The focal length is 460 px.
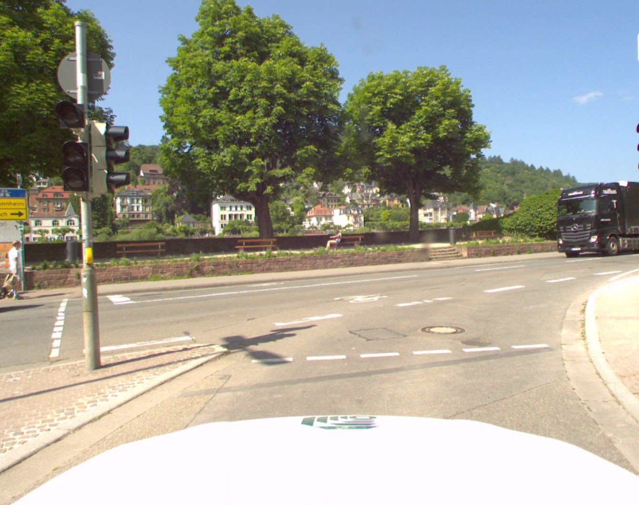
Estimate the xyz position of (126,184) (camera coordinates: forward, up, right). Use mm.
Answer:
(5687, 821, -2345)

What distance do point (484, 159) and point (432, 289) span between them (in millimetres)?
21709

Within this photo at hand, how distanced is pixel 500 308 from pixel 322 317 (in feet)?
11.7

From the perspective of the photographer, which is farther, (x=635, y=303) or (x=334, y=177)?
(x=334, y=177)

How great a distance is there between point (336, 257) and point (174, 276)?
25.2ft

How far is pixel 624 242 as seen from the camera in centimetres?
2443

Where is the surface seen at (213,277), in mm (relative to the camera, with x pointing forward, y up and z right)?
(19537, -1013, -4417)

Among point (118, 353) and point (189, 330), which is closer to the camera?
point (118, 353)

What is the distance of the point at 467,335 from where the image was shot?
698 cm

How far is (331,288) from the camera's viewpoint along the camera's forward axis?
13178 mm

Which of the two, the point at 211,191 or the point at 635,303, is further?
the point at 211,191

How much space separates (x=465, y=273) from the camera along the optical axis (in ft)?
54.4

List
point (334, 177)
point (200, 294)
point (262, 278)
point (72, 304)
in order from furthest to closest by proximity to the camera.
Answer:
point (334, 177)
point (262, 278)
point (200, 294)
point (72, 304)

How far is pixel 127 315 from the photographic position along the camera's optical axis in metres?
9.88

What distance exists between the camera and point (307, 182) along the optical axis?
2498 cm

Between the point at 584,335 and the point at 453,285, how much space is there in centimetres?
650

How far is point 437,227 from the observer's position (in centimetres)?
3666

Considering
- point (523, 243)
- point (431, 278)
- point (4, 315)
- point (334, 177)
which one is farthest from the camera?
point (523, 243)

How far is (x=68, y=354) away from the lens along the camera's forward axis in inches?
264

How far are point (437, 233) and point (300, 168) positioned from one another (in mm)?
15125

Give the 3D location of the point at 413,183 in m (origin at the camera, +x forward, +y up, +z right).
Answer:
(33.87, 5.09, 6.97)

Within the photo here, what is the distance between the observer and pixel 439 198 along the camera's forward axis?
3409 centimetres

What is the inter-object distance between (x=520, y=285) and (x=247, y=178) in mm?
19222
